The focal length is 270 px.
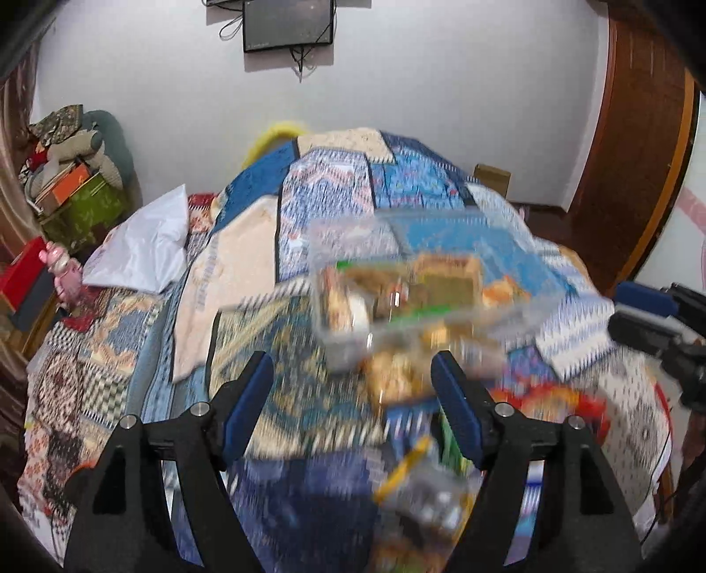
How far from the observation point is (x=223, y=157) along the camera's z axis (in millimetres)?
1181

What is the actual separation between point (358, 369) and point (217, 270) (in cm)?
24.3

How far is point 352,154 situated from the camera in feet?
1.69

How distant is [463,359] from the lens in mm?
178

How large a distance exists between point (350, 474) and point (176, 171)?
157.7 cm

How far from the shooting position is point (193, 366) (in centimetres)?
25.3

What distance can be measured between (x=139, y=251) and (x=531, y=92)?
2.05 metres

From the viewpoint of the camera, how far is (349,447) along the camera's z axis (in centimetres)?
19.4

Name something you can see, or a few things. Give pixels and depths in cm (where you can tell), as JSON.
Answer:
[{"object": "white pillow", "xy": [141, 251], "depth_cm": 60.5}, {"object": "wooden door", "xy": [640, 154]}, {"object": "blurred yellow-edged pack", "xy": [423, 497], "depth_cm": 14.6}, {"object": "clear plastic box", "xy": [441, 282]}]

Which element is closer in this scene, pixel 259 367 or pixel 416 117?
pixel 259 367

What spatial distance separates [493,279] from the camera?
33.7 centimetres

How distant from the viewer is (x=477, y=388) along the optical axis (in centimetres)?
8.1

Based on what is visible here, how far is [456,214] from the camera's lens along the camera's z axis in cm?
47.6

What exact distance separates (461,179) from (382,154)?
201mm

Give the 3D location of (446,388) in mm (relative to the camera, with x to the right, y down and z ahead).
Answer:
(34, 38, 90)

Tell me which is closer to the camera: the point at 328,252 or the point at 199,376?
the point at 199,376

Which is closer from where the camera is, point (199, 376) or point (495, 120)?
point (199, 376)

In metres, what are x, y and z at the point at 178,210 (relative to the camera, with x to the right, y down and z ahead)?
(-0.532, -0.228, 0.679)
